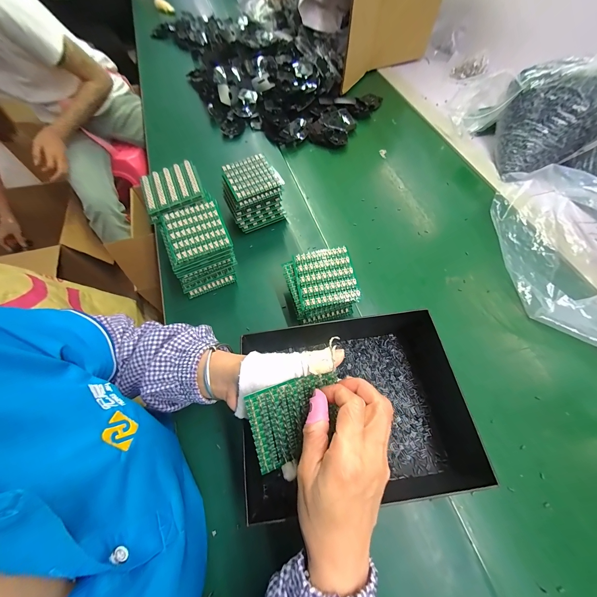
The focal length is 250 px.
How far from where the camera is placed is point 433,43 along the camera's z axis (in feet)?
2.627

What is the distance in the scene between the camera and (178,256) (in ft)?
1.142

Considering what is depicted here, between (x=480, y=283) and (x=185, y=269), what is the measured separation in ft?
1.587

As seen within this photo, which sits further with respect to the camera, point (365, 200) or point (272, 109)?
point (272, 109)

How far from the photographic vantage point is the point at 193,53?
0.819 meters

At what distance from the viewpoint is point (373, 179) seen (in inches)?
22.07

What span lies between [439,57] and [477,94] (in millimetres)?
392

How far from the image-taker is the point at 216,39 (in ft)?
2.563

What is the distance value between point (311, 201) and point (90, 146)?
92.4 centimetres

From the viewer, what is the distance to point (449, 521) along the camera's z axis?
0.938 ft

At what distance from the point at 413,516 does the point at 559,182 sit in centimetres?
51.5

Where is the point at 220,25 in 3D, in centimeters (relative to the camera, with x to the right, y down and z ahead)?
(-23.7, -83.1, 76.9)

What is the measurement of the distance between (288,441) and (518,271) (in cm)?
47.0

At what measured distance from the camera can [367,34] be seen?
0.638 metres

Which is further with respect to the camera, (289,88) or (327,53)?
(327,53)

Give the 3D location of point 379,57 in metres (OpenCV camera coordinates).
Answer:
(0.233, -0.695, 0.729)

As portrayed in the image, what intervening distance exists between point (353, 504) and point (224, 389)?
142 millimetres

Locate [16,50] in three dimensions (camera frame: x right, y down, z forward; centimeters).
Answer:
(-76.3, -67.3, 68.6)

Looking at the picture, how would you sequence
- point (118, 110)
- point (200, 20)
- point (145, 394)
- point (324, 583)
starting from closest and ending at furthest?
1. point (324, 583)
2. point (145, 394)
3. point (200, 20)
4. point (118, 110)

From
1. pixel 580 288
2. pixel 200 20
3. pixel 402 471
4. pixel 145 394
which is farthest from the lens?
pixel 200 20

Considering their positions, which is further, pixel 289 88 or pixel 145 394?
pixel 289 88

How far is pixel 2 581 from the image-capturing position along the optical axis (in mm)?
125

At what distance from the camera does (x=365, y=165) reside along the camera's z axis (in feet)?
1.937
